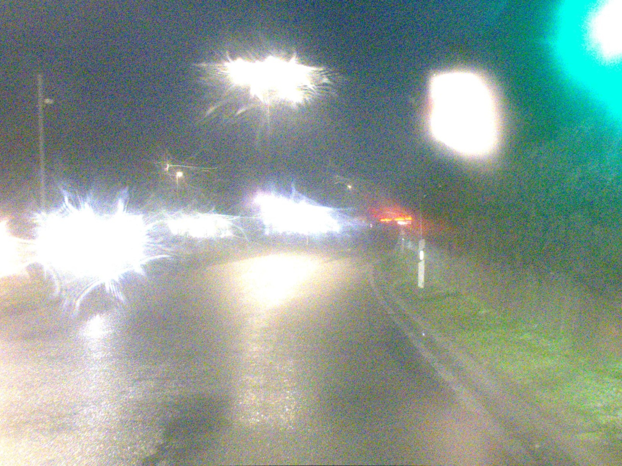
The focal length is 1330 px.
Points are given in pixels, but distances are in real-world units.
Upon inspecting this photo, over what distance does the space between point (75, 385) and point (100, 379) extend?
41 centimetres

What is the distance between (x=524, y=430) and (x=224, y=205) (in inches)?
2342

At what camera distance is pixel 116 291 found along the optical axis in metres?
29.1

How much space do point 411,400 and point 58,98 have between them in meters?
22.2

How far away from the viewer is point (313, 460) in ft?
28.3

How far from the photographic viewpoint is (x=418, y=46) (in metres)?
22.7

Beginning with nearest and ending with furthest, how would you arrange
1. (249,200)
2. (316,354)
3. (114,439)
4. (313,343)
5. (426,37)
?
(114,439) < (316,354) < (313,343) < (426,37) < (249,200)

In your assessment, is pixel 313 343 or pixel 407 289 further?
pixel 407 289

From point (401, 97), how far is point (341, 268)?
153ft

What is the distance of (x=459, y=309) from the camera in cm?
2038

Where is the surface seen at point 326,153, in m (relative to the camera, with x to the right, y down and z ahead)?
(0.79, -4.09, 69.03)

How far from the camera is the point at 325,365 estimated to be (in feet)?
47.4

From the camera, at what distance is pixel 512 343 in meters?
14.6

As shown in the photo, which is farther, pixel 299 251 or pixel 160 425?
pixel 299 251

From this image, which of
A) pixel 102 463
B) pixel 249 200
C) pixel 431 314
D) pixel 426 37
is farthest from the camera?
pixel 249 200

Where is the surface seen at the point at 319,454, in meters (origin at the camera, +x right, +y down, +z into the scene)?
(0.06, 1.45, 8.76)

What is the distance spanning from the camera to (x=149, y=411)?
10.9 m

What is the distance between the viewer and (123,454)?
8.85m

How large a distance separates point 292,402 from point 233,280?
5751 centimetres

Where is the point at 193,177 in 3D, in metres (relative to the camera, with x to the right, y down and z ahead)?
(-6.04, -2.85, 68.68)

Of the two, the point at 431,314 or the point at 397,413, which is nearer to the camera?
the point at 397,413

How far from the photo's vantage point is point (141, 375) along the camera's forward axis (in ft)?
44.1

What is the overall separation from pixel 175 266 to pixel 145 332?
2046cm
